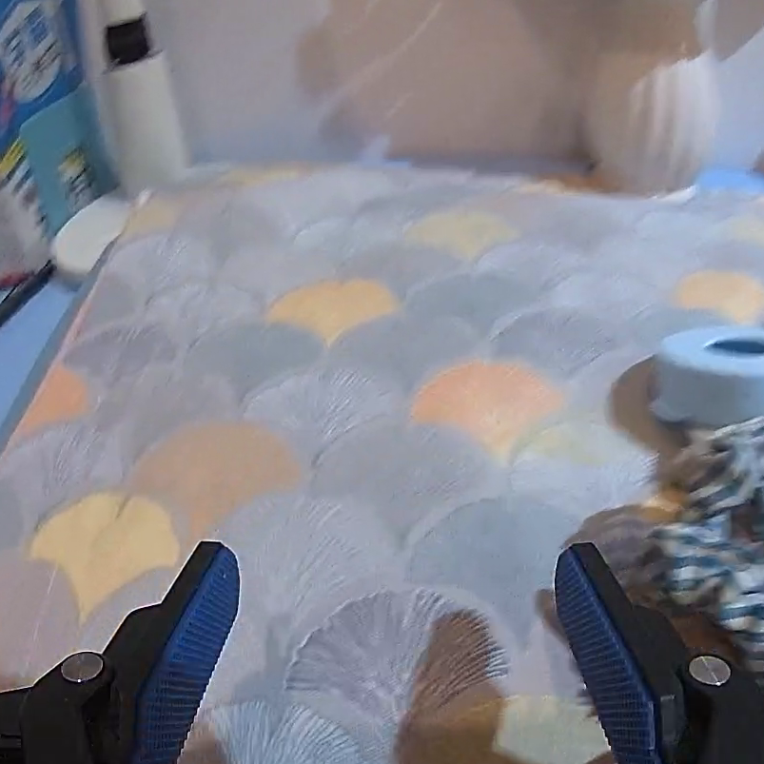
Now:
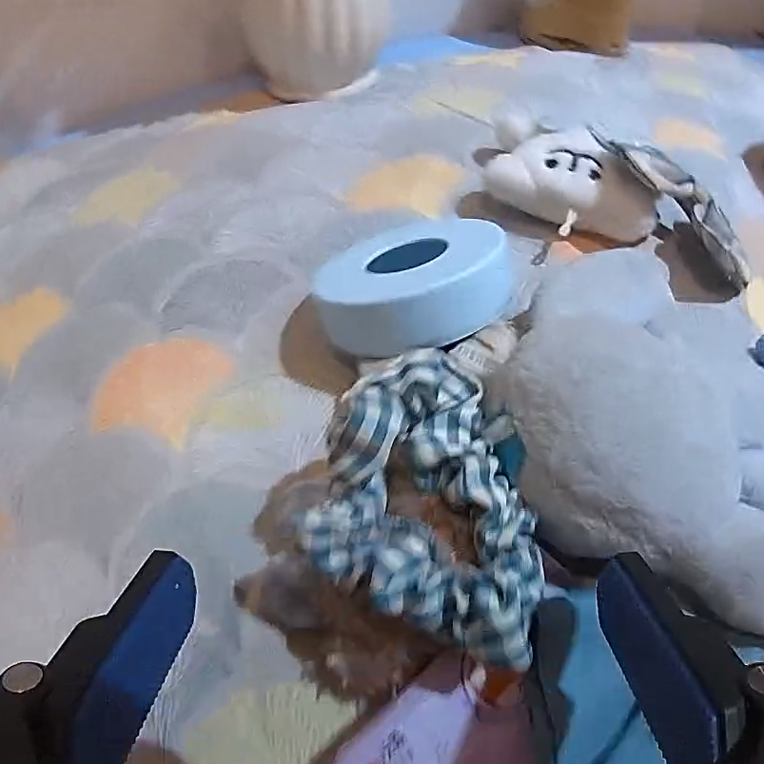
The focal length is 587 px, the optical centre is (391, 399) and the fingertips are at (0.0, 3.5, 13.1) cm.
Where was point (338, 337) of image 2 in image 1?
[670, 402]
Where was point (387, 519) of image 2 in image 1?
[737, 547]
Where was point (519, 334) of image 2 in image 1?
out of view
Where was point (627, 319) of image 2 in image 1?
out of view
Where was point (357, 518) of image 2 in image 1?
[711, 540]
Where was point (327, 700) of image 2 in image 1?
[594, 721]
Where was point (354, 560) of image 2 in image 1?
[703, 576]
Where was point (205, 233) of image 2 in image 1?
[541, 283]
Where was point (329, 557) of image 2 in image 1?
[681, 568]
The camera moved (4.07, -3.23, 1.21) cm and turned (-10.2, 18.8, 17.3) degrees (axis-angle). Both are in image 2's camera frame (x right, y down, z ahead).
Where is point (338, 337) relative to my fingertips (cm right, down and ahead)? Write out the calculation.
In image 1: (670, 402)
Lens distortion: too large to triangulate
Depth ~ 18.4 cm
Right of the camera = (x - centre x) * depth / focal length = (338 - 391) * 18.4 / 587 = -1.7 cm
Down from the camera = (y - centre y) * depth / focal length = (337 - 399) * 18.4 / 587 = -1.9 cm
From the fingertips = (right, down, depth) - fingertips = (-1.7, -1.9, 18.4) - (0.0, 3.5, 13.1) = (-1.7, -5.4, 5.3) cm
If I closed now, would that point be between the fingertips? no
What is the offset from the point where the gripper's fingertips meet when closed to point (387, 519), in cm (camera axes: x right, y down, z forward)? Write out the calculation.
In image 1: (737, 547)
Lens distortion: significant, but it mostly cancels in the depth
Without the rotation = (737, 547) rotated by (10.2, -18.8, -17.3) degrees = (521, 362)
Shift in y = 362 - 519 = -157 px
Pixels from centre = 362 - 399 = -37 px
Depth = (focal length * move down - pixels from centre * move ahead) / shift = (587 * (-3.23) - (-37) * 1.21) / (-157) = (-1896.01 - (-44.77)) / (-157) = -1851.24 / (-157) = 11.8 cm
Right of the camera = (x - centre x) * depth / focal length = (387 - 391) * 11.8 / 587 = -0.1 cm
Down from the camera = (y - centre y) * depth / focal length = (519 - 399) * 11.8 / 587 = 2.4 cm
From the fingertips = (right, down, depth) - fingertips = (-0.1, 2.4, 11.8) - (0.0, 3.5, 13.1) = (-0.1, -1.1, -1.3) cm
If I closed now, would that point be between the fingertips? maybe
